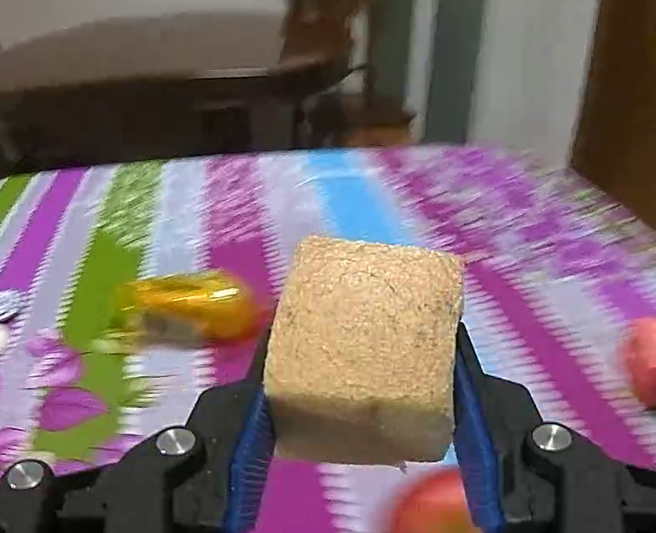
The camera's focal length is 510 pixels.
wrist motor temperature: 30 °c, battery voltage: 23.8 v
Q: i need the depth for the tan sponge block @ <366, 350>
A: About 104mm from the camera.
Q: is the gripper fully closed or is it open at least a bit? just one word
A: open
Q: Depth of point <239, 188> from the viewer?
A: The depth is 545mm.
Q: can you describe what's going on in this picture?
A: a black gripper with blue pads is holding a tan, rough-textured block over a table with a colorful striped cloth. a shiny yellow-orange item lies to the left, and blurry reddish objects are partly visible at the right and bottom. behind the table there's some dark wooden furniture.
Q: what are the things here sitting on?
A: a table with a striped, flowery cloth
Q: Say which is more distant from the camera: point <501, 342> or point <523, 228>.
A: Point <523, 228> is the farther one.
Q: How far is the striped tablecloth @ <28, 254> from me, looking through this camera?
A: 416mm.
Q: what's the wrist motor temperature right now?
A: the wrist motor is at 30 °c.
